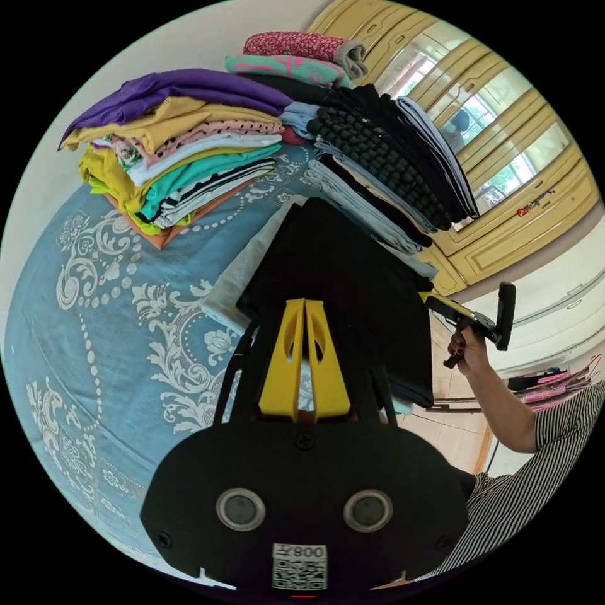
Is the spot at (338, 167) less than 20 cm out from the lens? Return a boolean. False
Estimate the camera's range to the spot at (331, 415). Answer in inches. 2.4 in
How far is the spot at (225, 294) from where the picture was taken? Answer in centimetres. 20.6 cm
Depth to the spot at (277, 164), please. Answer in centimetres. 40.8 cm
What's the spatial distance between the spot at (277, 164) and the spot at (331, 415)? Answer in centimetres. 57.9 cm
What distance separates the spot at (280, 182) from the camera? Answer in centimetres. 38.9 cm
